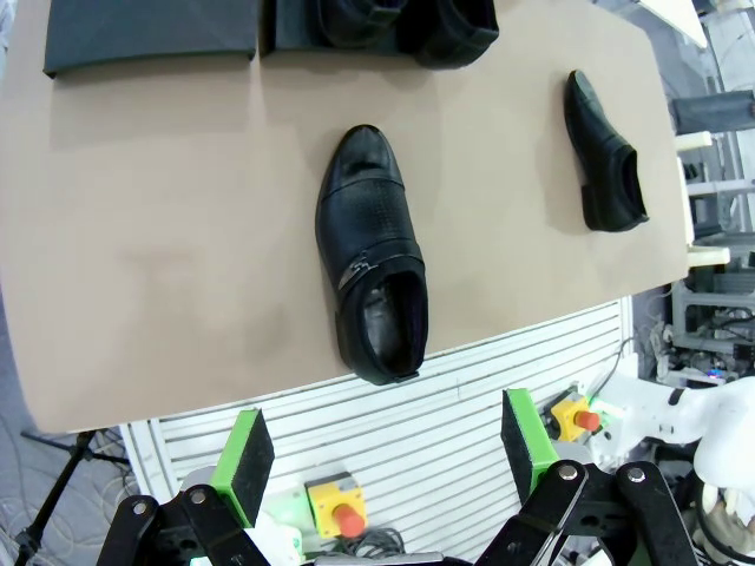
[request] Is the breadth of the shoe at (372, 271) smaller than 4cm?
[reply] no
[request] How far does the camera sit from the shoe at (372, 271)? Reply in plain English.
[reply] Relative to the camera, the shoe at (372, 271) sits at a depth of 0.394m.
